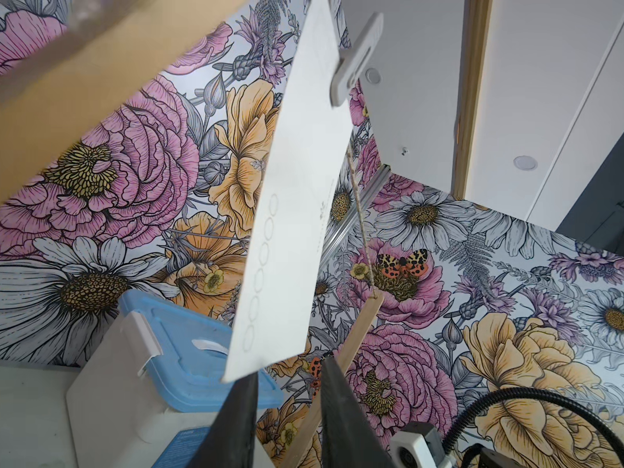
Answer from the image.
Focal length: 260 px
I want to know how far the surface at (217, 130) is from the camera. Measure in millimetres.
Roughly 521 mm from the viewpoint.
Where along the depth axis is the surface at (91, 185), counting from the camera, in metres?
It's about 0.400 m away.
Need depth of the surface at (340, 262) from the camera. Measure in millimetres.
990 mm or so.
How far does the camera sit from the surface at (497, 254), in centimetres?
82.2 cm.
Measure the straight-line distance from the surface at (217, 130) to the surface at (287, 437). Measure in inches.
Around 32.3 in.
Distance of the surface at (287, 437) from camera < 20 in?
No
